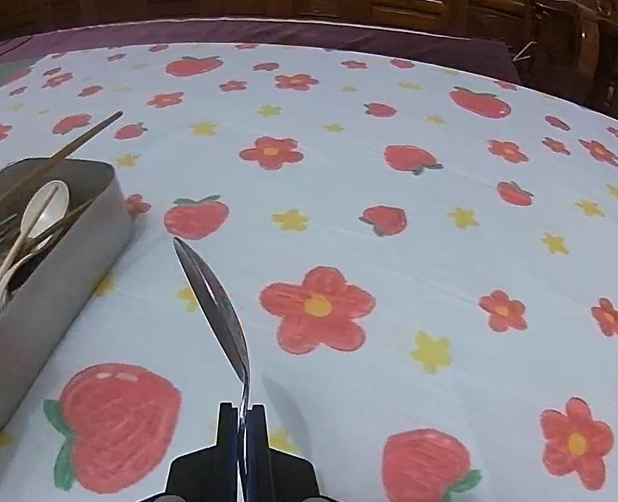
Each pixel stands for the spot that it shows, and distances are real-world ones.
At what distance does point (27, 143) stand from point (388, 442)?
494mm

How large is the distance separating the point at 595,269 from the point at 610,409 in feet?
0.417

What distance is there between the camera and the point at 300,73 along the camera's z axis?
549 mm

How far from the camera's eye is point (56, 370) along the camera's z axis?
23.3 cm

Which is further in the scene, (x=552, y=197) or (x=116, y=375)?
(x=552, y=197)

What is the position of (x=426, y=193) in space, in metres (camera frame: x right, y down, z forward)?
(0.098, -0.049, 0.363)

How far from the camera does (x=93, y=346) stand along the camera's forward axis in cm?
24.7

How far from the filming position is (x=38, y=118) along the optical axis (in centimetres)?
49.4

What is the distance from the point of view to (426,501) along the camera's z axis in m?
0.189

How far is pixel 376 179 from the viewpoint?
37.6 cm

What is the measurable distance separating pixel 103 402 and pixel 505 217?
0.326 metres

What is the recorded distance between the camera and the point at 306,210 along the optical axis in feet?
1.122

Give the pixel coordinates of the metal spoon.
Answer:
[218, 306]

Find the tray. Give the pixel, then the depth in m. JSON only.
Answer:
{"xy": [32, 318], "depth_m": 0.219}

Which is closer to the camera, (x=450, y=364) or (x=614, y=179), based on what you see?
(x=450, y=364)

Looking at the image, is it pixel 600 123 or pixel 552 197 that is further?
pixel 600 123

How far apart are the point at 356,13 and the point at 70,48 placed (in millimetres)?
828

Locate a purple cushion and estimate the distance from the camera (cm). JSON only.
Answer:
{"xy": [280, 33], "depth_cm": 103.9}

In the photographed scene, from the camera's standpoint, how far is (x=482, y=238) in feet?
1.073

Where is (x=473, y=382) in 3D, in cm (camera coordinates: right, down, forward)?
(9.7, 7.2, 23.9)
